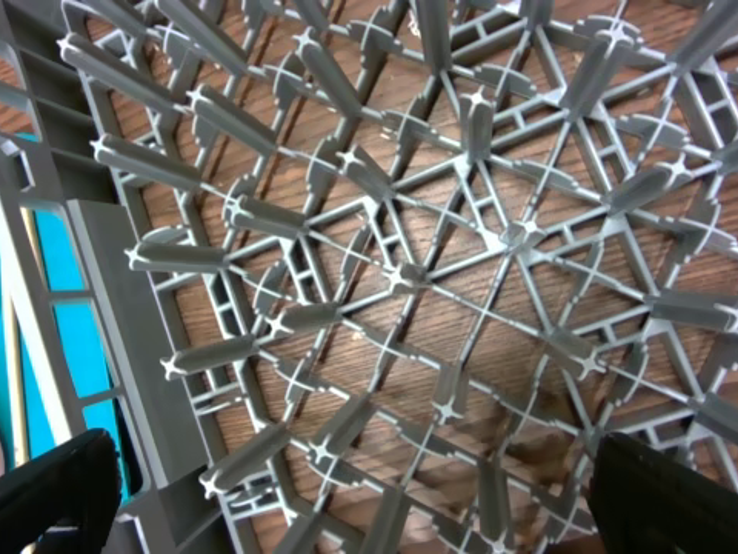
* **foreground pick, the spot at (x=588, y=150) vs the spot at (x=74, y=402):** the spot at (x=74, y=402)
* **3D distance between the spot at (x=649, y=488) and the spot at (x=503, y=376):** 7.6 inches
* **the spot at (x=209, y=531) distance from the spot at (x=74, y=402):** 4.4 inches
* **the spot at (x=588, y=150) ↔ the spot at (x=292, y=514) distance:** 9.7 inches
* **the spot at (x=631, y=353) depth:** 9.8 inches
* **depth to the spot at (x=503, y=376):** 10.6 inches
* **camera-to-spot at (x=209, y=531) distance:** 10.8 inches
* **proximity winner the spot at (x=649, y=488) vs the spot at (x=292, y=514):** the spot at (x=649, y=488)
